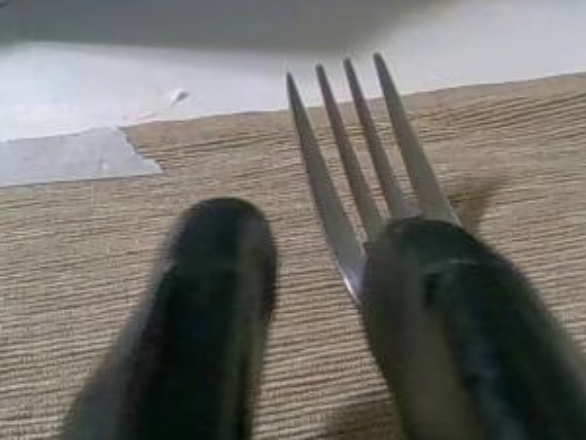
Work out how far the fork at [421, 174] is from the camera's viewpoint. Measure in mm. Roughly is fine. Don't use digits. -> one hundred fifty-nine millimetres
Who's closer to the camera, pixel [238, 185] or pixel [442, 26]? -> pixel [238, 185]
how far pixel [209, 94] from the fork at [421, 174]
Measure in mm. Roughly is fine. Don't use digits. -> sixty-four millimetres
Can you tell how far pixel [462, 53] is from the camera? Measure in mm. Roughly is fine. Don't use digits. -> two hundred twelve millimetres
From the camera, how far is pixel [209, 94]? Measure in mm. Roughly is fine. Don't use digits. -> one hundred ninety-five millimetres
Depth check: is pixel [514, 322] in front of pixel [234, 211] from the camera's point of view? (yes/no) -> yes
